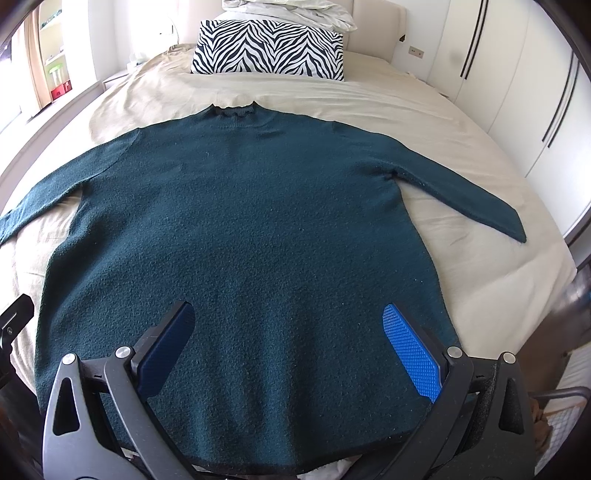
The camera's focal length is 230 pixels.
Check whether point (207,123) lies at a greater depth than point (386,277).
Answer:
Yes
Is it the case that point (142,364) lies farther from the camera than point (450,266)?
Answer:
No
Distance from camera to point (250,149): does it exceed 80cm?
Answer:
No
Estimate, in the real 3D scene, the distance from point (450,266) to point (386,277). (Unit: centimetres)
Answer:
12.2cm
Between point (331,195) and point (207,123), what's the distance? (Unit: centimetres)
Answer:
29.2cm
What distance separates point (132,194) from the camera? (Unit: centimetres)
Answer:
27.6cm
